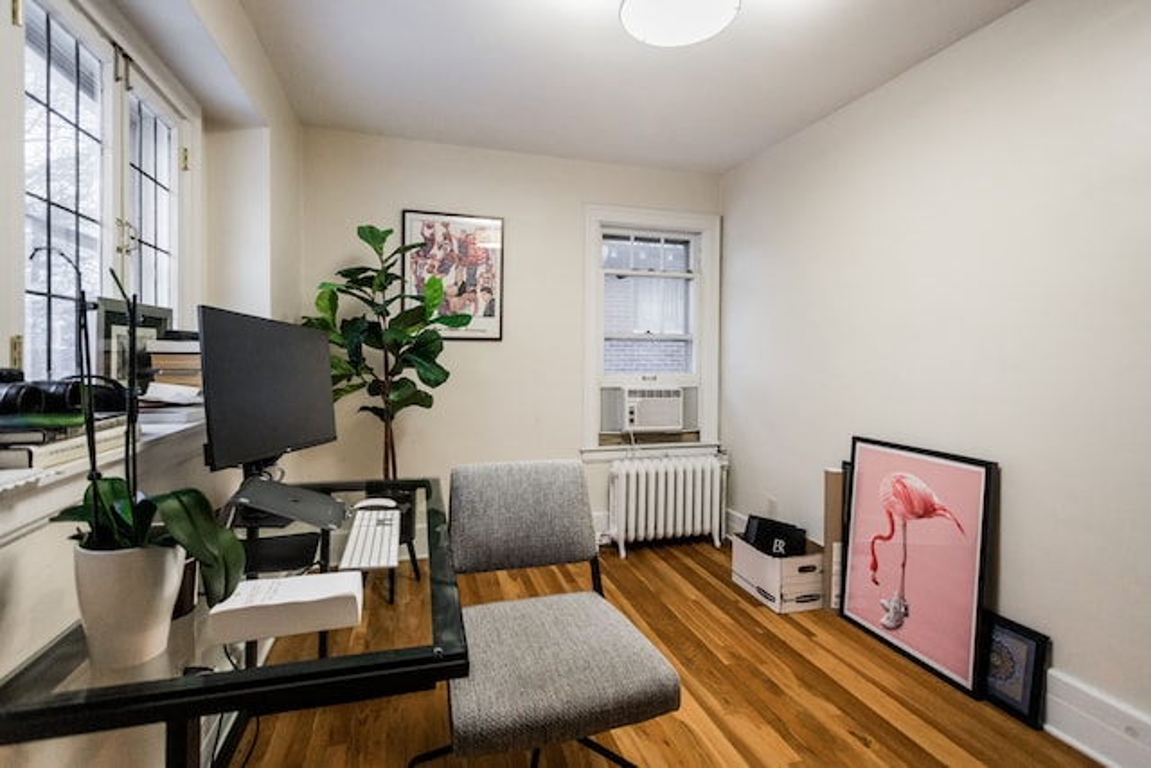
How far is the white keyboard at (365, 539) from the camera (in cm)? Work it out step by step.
Endpoints: (369, 509), (369, 571)
Actual size ~ 15.2 cm
Size in the image = 571 - 509 = 62 px
Focal length ~ 510 px
Distance from the camera = focal length * actual size / size in the image = 510 * 15.2 / 62 = 125.0 cm
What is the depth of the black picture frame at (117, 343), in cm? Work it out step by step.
Endpoints: (141, 303), (141, 387)
Actual size ~ 22.5 cm
Size in the image = 387 - 303 = 84 px
Distance from the camera = focal length * actual size / size in the image = 510 * 22.5 / 84 = 136.6 cm
